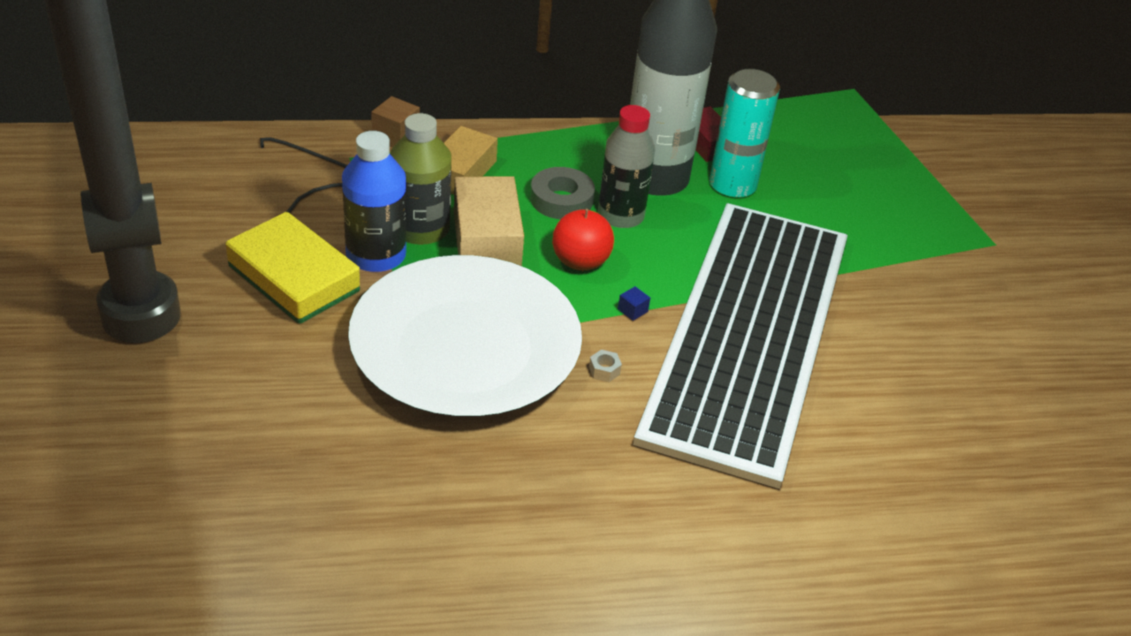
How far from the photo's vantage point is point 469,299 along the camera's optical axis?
1209 mm

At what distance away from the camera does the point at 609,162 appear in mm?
1274

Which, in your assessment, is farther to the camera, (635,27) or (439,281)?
(635,27)

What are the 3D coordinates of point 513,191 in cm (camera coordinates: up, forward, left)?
(12.8, 127.3, 5.2)

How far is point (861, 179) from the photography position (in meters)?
1.416

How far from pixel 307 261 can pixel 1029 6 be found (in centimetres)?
279.0

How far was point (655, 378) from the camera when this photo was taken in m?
1.159

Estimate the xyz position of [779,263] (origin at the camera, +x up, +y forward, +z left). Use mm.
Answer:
(55, 1268, -215)

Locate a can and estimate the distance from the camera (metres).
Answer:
(743, 132), 1.309 metres

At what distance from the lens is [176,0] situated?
307.4 centimetres

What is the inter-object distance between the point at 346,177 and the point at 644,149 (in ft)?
0.972

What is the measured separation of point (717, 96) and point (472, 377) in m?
1.956

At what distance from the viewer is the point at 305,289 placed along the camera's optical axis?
116.4 cm

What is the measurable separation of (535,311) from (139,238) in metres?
0.361

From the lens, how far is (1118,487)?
110.6 centimetres

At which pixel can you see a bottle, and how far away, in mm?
(424, 179), 1217 mm

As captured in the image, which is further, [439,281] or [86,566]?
[439,281]

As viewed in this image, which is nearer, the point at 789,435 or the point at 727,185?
the point at 789,435

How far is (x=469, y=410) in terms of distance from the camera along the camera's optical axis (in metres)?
1.082
